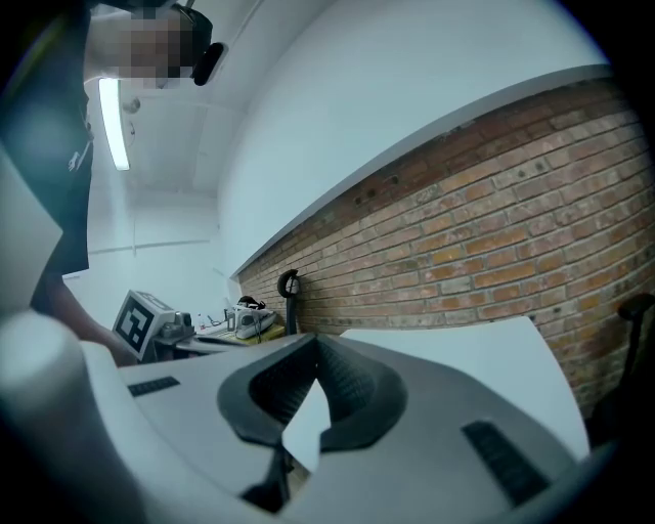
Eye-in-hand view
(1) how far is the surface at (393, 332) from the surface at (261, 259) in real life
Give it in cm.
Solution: ~132.4 cm
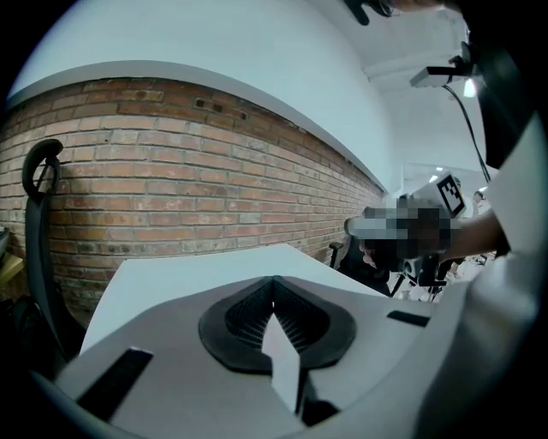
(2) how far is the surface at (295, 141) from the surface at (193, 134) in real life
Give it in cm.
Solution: ~52.5 cm
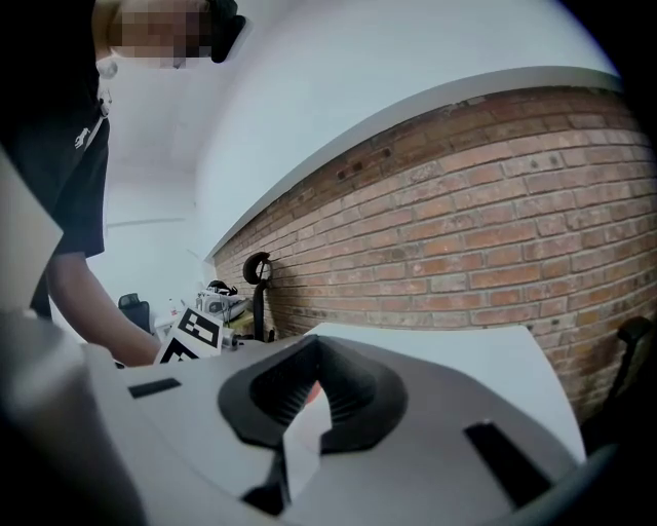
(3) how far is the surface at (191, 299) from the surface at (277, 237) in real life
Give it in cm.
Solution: ~187.4 cm
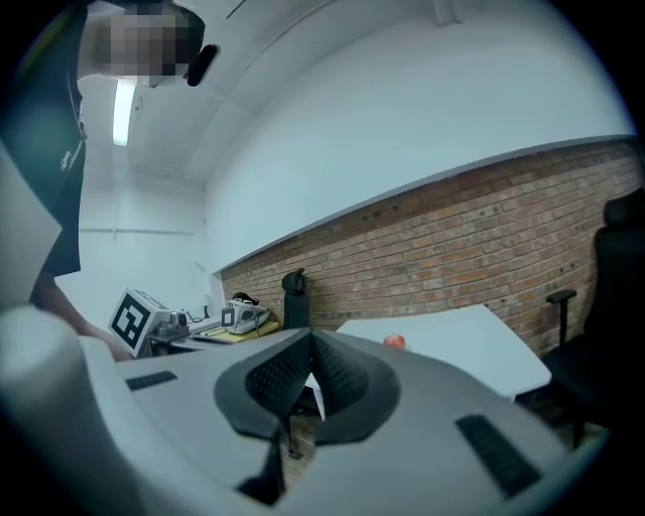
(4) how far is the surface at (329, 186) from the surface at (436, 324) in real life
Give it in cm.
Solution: ~92.5 cm
